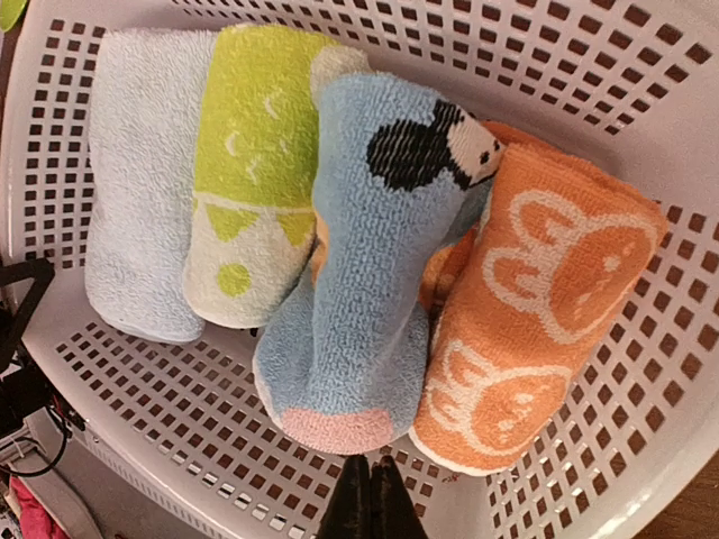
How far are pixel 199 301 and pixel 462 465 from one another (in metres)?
0.136

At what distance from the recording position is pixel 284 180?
5.60 inches

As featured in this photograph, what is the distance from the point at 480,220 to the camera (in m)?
0.128

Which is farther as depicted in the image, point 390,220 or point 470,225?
point 470,225

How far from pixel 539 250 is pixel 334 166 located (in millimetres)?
69

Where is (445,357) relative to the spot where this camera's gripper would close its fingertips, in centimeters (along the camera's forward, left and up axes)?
(4.2, -2.8, 2.2)

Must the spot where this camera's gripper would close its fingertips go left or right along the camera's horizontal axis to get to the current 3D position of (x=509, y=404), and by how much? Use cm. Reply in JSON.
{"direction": "right", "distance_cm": 5.1}

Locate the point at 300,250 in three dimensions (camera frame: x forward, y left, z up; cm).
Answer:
(15.4, 2.6, 0.7)

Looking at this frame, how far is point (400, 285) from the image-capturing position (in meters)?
0.115

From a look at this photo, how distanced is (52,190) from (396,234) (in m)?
0.222

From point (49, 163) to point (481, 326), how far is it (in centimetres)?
25.2

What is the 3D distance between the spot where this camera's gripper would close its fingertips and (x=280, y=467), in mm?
112

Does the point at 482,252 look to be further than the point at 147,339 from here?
No

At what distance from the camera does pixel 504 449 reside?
5.26 inches

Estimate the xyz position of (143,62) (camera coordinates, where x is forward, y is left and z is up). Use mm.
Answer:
(146, 109, 101)

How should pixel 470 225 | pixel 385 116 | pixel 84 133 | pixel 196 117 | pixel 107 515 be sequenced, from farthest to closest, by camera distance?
pixel 107 515 → pixel 84 133 → pixel 196 117 → pixel 470 225 → pixel 385 116

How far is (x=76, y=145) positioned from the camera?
0.182 m

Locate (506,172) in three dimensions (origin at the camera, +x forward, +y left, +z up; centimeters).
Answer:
(11.1, -4.4, 3.0)

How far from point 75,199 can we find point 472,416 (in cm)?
26.1

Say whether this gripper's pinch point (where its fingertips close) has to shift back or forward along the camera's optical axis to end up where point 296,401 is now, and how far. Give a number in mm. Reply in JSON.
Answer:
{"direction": "forward", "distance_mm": 40}

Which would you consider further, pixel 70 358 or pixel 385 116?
pixel 70 358

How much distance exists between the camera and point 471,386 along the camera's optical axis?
0.424 ft

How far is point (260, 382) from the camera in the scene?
145 millimetres

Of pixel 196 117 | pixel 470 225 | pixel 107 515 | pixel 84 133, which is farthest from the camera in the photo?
pixel 107 515

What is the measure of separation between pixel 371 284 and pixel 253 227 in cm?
6.0

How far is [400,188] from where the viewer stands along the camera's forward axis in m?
0.106

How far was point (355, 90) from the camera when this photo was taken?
0.107 meters
